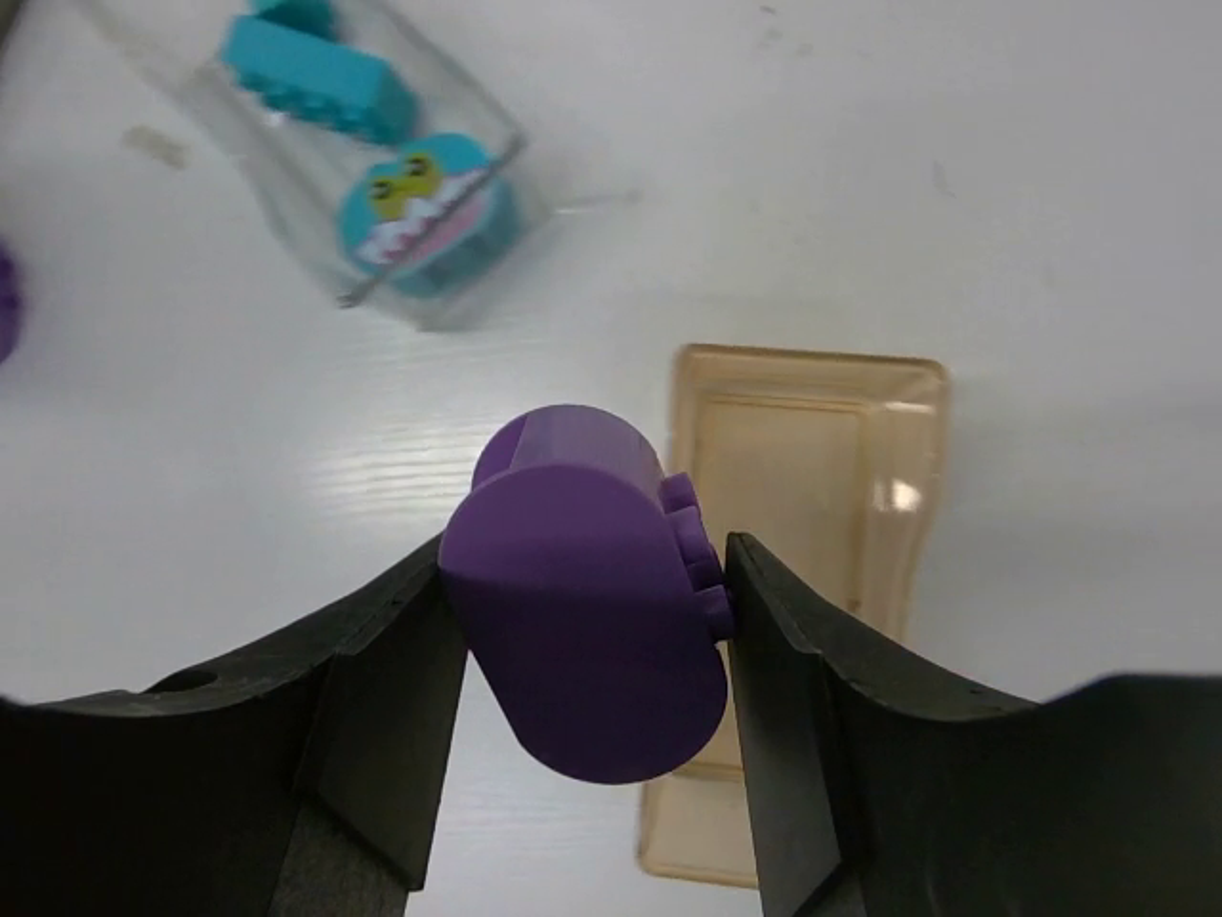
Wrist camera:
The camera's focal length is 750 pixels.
Input: How long do you think the purple lego is?
A) 0.113 m
B) 0.070 m
C) 0.027 m
D) 0.043 m
Output: B) 0.070 m
Input: How much is the width of the purple lego?
A) 0.071 m
B) 0.044 m
Output: B) 0.044 m
Input: What is the distance between the purple lego at (585, 648) and the tan-orange container at (823, 459), measured point to point?
A) 0.116 m
B) 0.427 m
C) 0.179 m
D) 0.277 m
Output: C) 0.179 m
